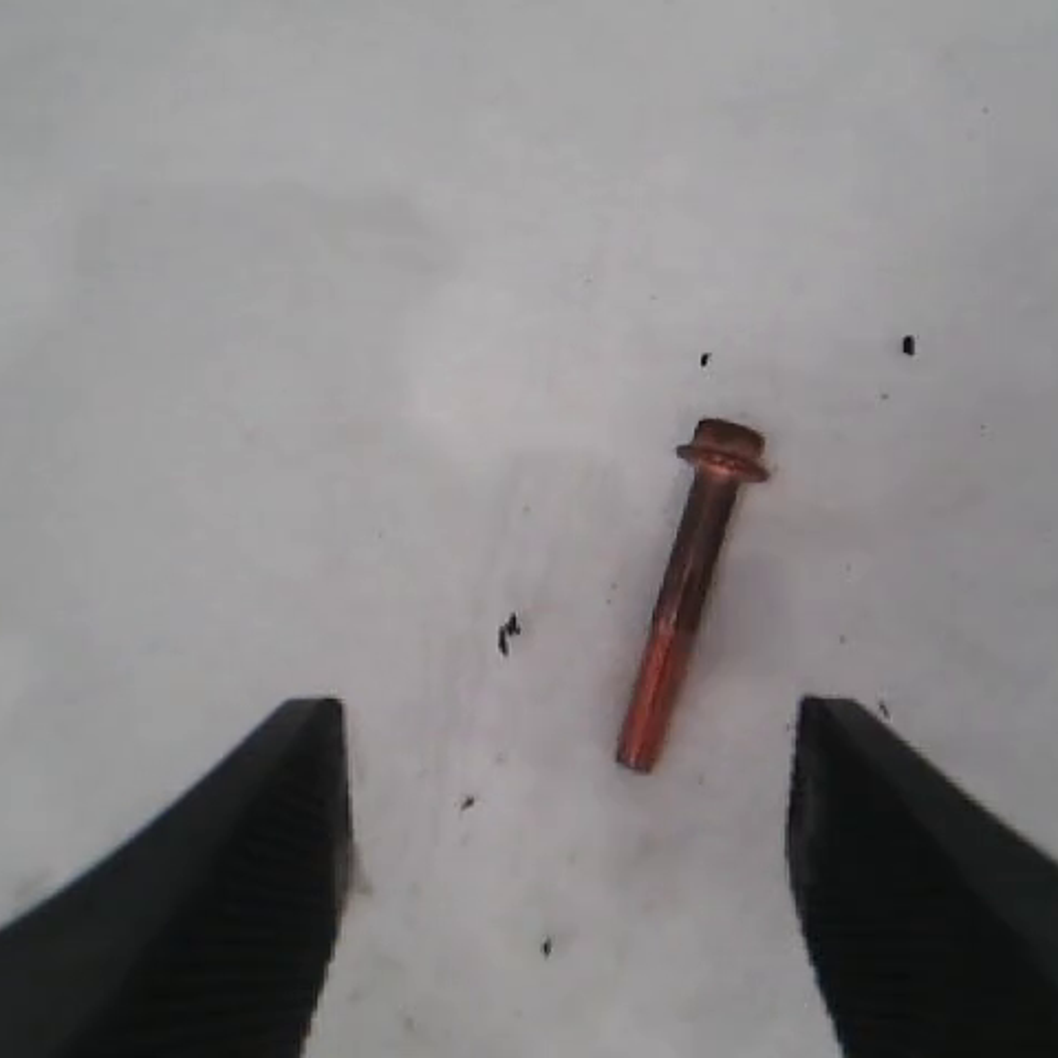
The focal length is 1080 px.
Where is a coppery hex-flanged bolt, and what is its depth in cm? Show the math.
Pixel: (726, 450)
Endpoints: (630, 698), (737, 425)
Size in the image = sqrt((737 - 630)^2 + (698 - 425)^2) = 293 px
Actual size: about 6.3 cm
Distance from the camera = focal length * actual size / size in the image = 1080 * 6.3 / 293 = 23.2 cm
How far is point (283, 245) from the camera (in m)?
0.263
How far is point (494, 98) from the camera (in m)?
0.263
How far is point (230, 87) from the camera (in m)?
0.273
